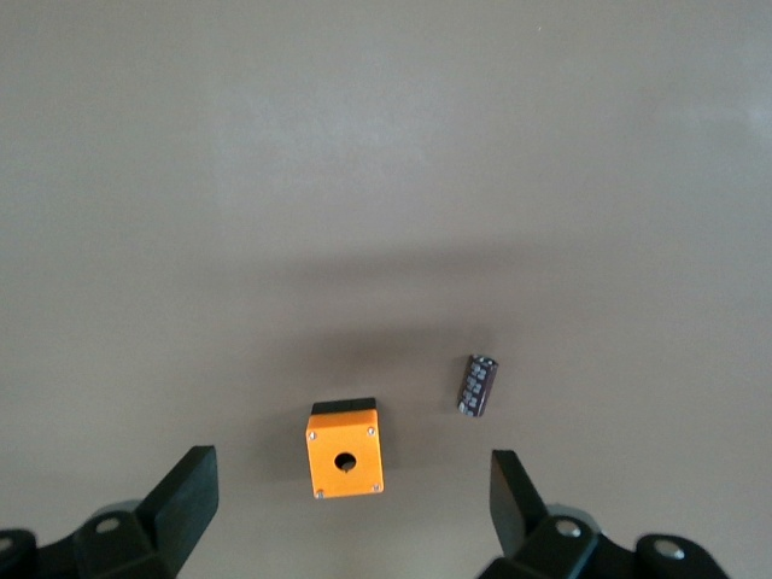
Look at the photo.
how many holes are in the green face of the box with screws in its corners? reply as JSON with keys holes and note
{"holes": 1, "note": "the face is orange, not green; one round hole besides the corner screws"}
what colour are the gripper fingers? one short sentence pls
The gripper fingers are black.
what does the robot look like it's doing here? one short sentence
The open gripper seems to be getting ready to pick up one of the small parts on the surface.
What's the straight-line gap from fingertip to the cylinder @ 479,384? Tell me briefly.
The gap between the jaw tips and the cylinder @ 479,384 is about 359 mm.
